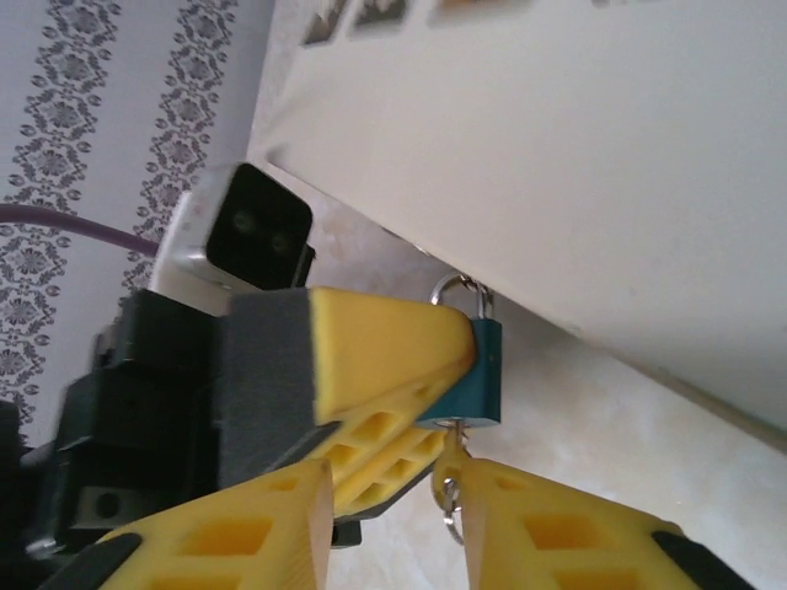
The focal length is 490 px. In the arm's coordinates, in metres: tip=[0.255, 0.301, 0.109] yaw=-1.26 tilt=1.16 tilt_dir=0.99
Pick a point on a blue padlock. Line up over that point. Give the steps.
Blue padlock: at (482, 369)
Where the gripper would land: (665, 475)
Offset right in the picture: about 0.004 m
Offset up in the picture: about 0.024 m
Picture right, in the arm's axes = (cos(yaw), sin(yaw)) = (cos(-1.26), sin(-1.26)) = (0.306, -0.952)
Picture up, in the arm's axes = (-sin(yaw), cos(yaw)) = (0.952, 0.306)
Move = offset right * picture right + offset up * picture up = 0.004 * (0.306, -0.952) + 0.024 * (0.952, 0.306) = (0.024, 0.004) m
New position = tip + move = (0.255, 0.301) + (0.024, 0.004) = (0.279, 0.305) m
Distance to move = sqrt(0.024^2 + 0.004^2) = 0.024 m
Lined up before moving (within 0.02 m)? 0.024 >= 0.02, so no
